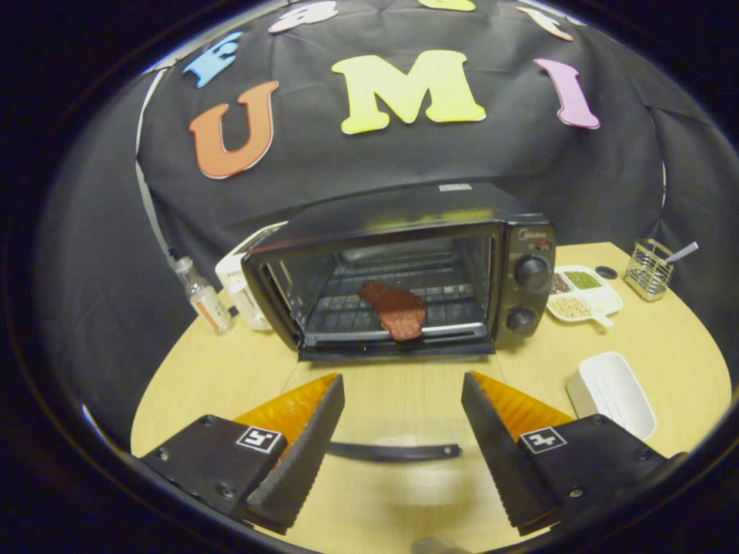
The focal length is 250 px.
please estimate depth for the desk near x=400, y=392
Roughly 10.4 in from the viewpoint.

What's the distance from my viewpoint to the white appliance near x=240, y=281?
Somewhere near 14.0 in.

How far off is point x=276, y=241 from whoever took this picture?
Its depth is about 10.0 in.

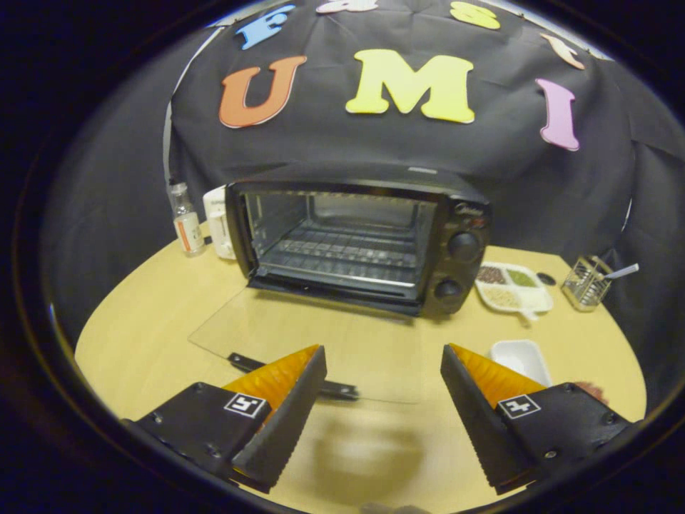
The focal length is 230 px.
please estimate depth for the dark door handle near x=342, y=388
Roughly 7.8 in from the viewpoint.

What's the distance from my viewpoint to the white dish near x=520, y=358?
Somewhere near 7.3 in.

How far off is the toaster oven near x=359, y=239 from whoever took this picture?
Its depth is about 17.4 in.

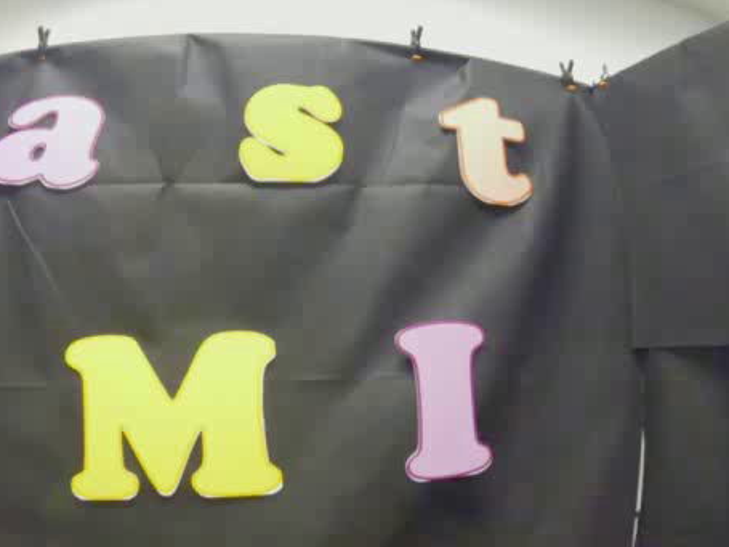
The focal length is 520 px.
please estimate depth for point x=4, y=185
Roughly 29.5 in from the viewpoint.

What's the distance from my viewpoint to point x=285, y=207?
Somewhere near 33.9 in.

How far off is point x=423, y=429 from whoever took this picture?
Its depth is about 30.8 in.

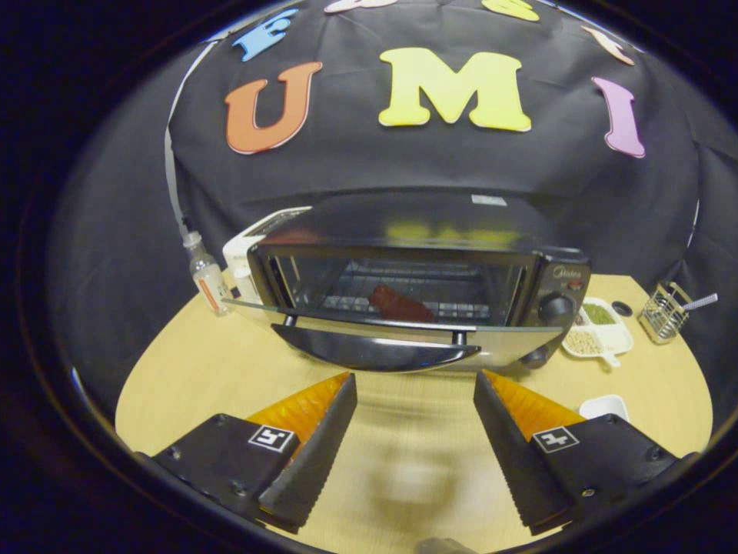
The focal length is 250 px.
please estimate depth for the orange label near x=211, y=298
Roughly 16.5 in from the viewpoint.

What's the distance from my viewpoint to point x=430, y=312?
Somewhere near 12.4 in.

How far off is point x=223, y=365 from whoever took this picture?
Its depth is about 12.5 in.

